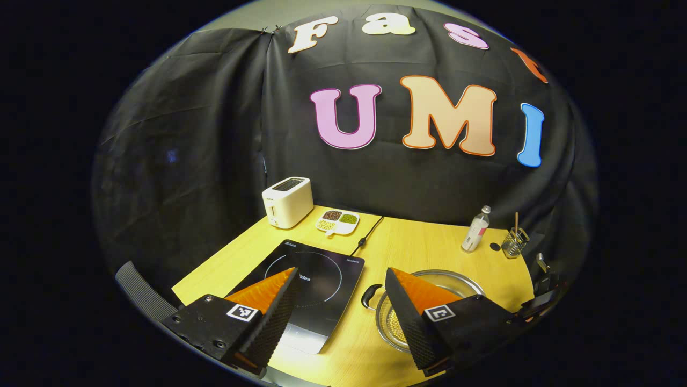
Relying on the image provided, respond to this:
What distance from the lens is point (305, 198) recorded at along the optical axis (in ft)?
2.07

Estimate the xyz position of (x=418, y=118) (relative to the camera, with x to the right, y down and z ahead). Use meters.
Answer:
(0.238, -0.280, 0.445)

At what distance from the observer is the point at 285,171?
0.76 meters

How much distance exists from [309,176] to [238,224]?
0.46 meters

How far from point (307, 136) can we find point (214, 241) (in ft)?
2.24

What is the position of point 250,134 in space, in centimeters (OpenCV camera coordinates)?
(-45.3, -35.5, 70.6)

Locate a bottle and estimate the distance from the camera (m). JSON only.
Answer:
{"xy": [476, 230], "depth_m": 0.383}

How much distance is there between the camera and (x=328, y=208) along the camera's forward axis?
718 mm

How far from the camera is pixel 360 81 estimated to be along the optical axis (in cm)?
46.6

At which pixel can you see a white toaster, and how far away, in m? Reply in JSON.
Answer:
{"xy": [287, 201], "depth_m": 0.538}

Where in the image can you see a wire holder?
(514,243)

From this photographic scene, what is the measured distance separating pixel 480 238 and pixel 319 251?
1.602 feet

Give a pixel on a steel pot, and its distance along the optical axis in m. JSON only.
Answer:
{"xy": [462, 280], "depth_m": 0.290}

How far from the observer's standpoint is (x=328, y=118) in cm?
57.2

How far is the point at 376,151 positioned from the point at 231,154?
2.066 feet

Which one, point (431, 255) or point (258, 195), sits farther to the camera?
point (258, 195)

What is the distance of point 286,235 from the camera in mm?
554

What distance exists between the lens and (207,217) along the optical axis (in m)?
0.57

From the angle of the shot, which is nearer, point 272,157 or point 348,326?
point 348,326

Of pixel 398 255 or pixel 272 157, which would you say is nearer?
pixel 398 255

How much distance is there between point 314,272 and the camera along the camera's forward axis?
356mm

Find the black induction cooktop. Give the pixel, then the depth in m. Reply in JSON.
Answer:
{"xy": [311, 279], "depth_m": 0.336}
